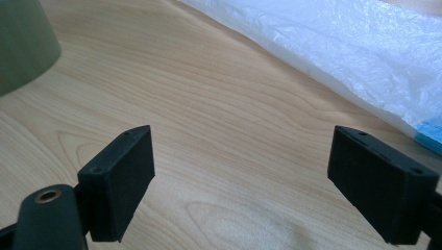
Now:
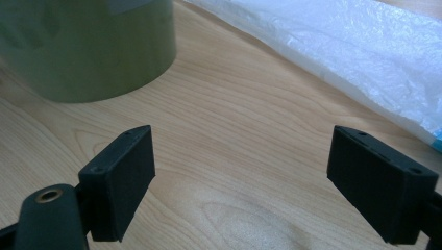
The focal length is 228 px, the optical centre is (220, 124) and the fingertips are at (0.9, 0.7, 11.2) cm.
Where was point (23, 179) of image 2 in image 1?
[3, 184]
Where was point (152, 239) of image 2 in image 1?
[135, 240]
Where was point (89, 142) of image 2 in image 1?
[72, 144]
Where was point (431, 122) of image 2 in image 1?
[412, 115]
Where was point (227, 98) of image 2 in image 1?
[213, 96]
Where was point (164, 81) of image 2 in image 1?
[149, 80]
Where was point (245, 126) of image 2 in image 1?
[231, 124]
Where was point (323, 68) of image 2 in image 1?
[308, 64]
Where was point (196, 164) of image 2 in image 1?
[180, 163]
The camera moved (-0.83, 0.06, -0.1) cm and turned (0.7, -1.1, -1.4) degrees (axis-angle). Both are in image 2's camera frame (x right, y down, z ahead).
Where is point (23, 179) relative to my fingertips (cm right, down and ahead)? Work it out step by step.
Same point in image 1: (3, 184)
Lens distortion: small
Corrected for the turn = (3, 184) rotated by (-0.7, 1.1, 1.4) degrees = (9, 181)
Parallax in x = 9 − 23 = -14 px
Pixels from centre = 9 − 220 = -211 px
Depth = (focal length × move right − pixels from centre × move ahead) / parallax = (228 × (-0.83) − (-211) × (-0.1)) / (-14) = (-189.24 − 21.1) / (-14) = -210.34 / (-14) = 15.0 cm
Right of the camera ≈ -13.1 cm
Down from the camera ≈ 3.7 cm
Offset = (right, down, depth) − fingertips = (-13.1, 3.7, 15.0) − (0.9, 0.7, 11.2) = (-14.0, 3.0, 3.8) cm
Would the fingertips close on that exact spot? no
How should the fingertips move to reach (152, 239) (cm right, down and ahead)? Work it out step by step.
Same point in image 1: (135, 240)
Lens distortion: small
Corrected for the turn = (135, 240) rotated by (-0.7, 1.1, 1.4) degrees = (137, 241)
Parallax in x = 137 − 152 = -15 px
Pixels from centre = 137 − 220 = -83 px
Depth = (focal length × move right − pixels from centre × move ahead) / parallax = (228 × (-0.83) − (-83) × (-0.1)) / (-15) = (-189.24 − 8.3) / (-15) = -197.54 / (-15) = 13.2 cm
Right of the camera = (x − centre x) × depth / focal length = (152 − 220) × 13.2 / 228 = -3.9 cm
Down from the camera = (y − centre y) × depth / focal length = (239 − 124) × 13.2 / 228 = 6.7 cm
Offset = (right, down, depth) − fingertips = (-3.9, 6.7, 13.2) − (0.9, 0.7, 11.2) = (-4.8, 6.0, 2.0) cm
Would the fingertips close on that exact spot? no
